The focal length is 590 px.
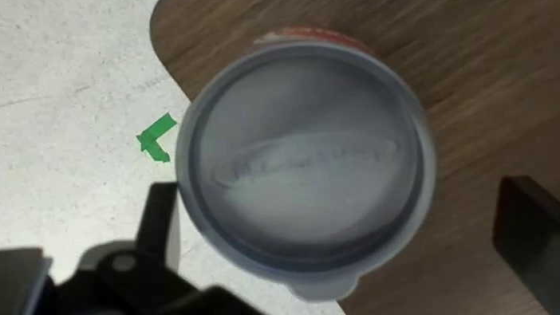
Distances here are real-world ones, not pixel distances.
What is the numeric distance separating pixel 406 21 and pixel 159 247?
11.3 cm

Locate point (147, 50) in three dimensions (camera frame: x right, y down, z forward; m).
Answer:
(-0.211, -0.170, 0.915)

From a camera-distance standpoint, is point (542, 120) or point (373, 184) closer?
point (373, 184)

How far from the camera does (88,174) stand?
3.231 ft

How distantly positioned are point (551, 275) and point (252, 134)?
7.9 cm

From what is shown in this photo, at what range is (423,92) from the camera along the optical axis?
0.641ft

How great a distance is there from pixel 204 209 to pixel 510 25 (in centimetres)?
11.2

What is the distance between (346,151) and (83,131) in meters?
0.881

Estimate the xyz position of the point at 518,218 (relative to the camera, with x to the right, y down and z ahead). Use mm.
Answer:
(61, 16, 155)

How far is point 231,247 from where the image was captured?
0.521ft

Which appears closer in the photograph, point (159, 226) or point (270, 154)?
point (159, 226)

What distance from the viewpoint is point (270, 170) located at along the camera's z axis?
157mm

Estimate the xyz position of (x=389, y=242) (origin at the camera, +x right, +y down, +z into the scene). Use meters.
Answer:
(0.028, 0.022, 0.156)

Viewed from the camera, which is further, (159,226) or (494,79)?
(494,79)

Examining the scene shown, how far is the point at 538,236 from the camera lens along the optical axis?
144 mm

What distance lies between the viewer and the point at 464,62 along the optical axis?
0.192 m

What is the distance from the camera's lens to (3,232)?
103.2 cm

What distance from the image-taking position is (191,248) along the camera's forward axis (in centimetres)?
101.5

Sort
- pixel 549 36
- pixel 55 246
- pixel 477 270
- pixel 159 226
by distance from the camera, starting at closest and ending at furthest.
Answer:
pixel 159 226, pixel 549 36, pixel 477 270, pixel 55 246

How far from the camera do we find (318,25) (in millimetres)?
192

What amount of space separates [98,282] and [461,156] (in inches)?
5.32

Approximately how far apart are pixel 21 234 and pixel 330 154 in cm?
100.6

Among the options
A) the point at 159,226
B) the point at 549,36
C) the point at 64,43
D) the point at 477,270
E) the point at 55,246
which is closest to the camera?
the point at 159,226
